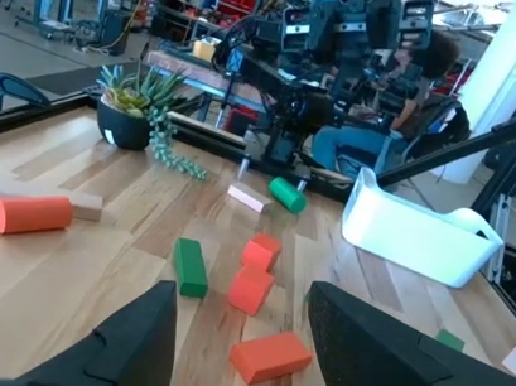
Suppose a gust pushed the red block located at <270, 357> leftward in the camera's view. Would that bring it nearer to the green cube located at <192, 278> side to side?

yes

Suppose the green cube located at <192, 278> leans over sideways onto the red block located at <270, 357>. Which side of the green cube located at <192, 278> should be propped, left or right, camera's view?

right

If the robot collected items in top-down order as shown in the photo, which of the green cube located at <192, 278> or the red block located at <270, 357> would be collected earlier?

the green cube

